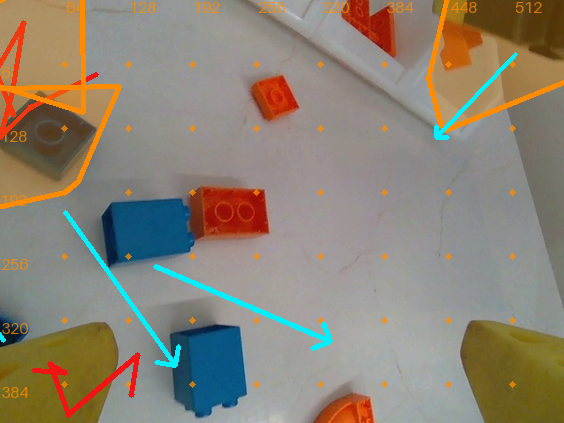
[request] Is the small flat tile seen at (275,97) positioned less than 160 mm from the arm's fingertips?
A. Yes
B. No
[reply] B
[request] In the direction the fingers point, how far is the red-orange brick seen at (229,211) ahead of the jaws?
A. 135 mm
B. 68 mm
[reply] A
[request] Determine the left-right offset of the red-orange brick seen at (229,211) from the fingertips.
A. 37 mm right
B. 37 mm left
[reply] B
